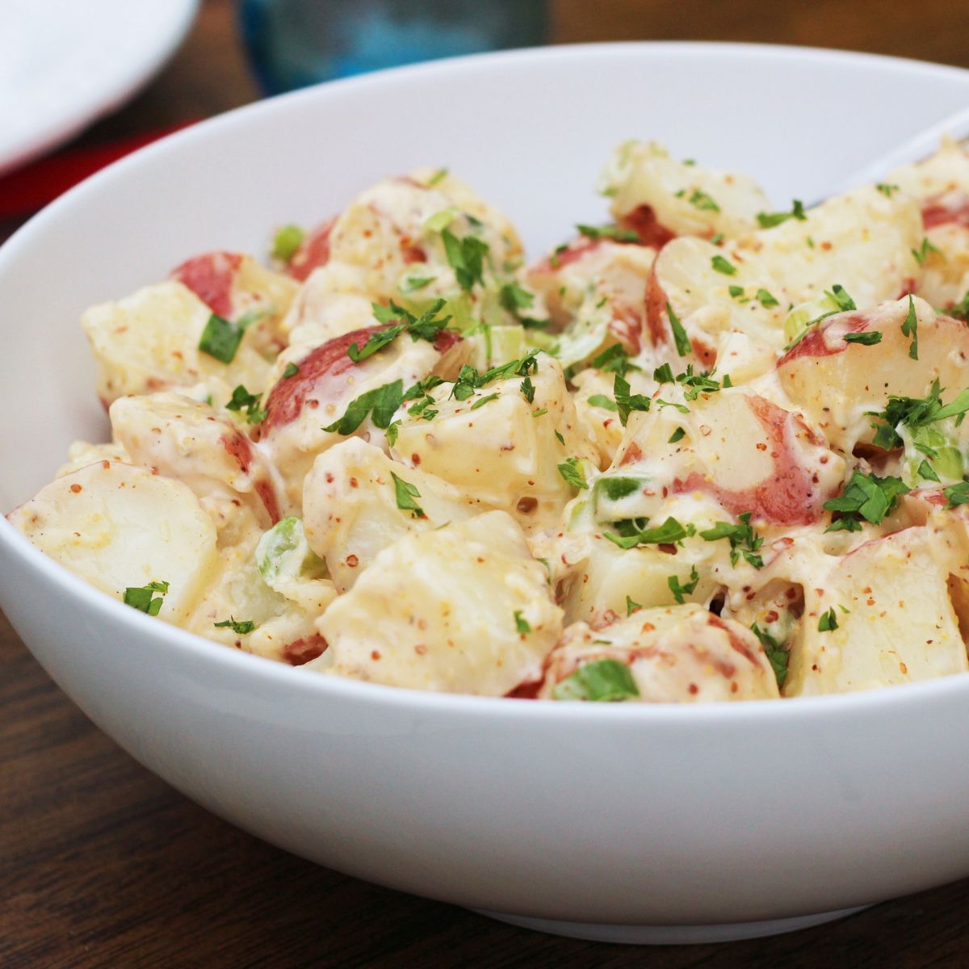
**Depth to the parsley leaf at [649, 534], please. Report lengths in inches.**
13.0 inches

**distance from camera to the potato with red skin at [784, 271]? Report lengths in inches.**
15.4 inches

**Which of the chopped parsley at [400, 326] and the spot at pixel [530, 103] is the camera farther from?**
the spot at pixel [530, 103]

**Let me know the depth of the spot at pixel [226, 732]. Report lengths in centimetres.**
29.7 centimetres

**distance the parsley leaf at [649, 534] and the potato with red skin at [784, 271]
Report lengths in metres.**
0.085 metres

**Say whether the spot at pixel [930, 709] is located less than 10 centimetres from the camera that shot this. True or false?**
false

